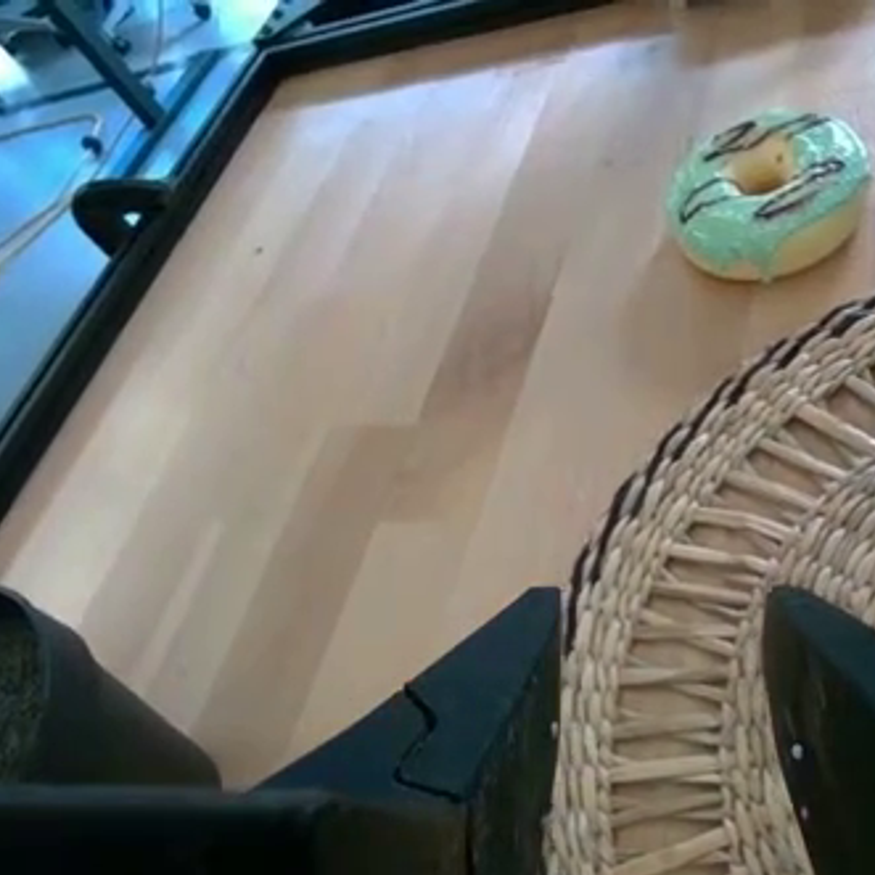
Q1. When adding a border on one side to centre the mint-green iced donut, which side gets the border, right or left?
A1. Right.

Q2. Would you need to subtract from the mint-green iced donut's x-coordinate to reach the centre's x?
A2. Yes.

